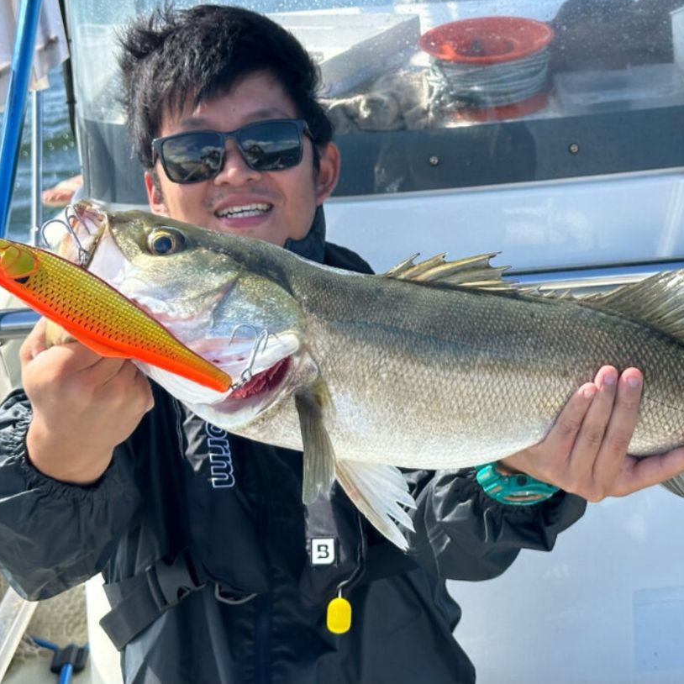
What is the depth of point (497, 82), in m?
2.783
